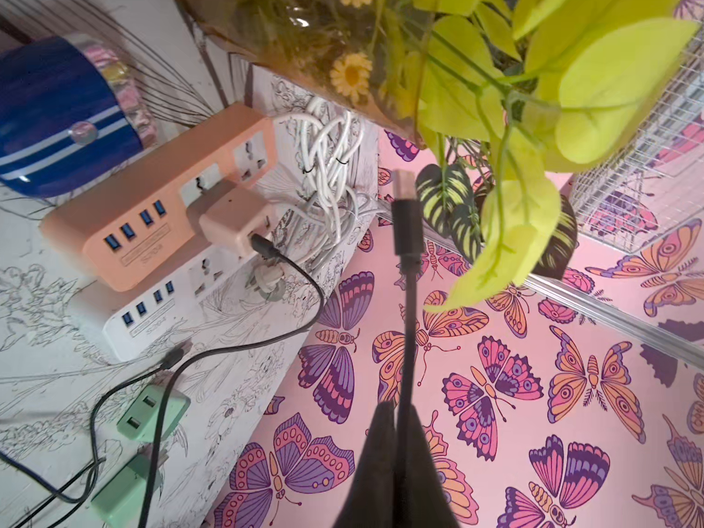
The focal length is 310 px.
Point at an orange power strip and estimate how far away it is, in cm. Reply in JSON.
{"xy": [123, 227], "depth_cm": 18.7}
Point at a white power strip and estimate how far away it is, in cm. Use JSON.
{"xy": [123, 320], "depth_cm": 20.8}
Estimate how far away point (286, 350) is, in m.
0.611
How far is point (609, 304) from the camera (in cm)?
77.1
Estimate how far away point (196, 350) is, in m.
0.345
